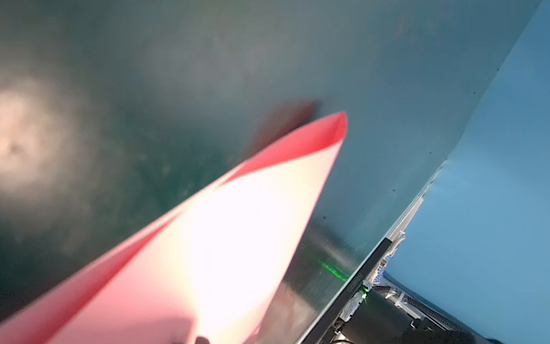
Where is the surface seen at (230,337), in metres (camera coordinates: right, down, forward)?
(-0.017, 0.055, 0.136)

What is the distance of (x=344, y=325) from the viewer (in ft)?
1.518

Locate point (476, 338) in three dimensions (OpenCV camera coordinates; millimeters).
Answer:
(75, 60, 172)

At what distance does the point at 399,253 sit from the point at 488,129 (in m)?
0.287

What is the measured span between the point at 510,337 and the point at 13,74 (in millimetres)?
861

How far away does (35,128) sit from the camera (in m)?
0.032

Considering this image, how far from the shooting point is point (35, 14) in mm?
26

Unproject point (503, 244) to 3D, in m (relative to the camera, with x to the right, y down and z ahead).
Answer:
(0.336, 0.098, 0.667)

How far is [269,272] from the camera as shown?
0.130 m

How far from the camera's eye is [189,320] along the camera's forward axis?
95 mm

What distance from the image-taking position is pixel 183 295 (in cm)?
8.5

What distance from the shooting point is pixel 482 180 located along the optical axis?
0.629 metres

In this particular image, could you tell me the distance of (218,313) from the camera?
0.362 ft

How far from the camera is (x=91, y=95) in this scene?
35 millimetres
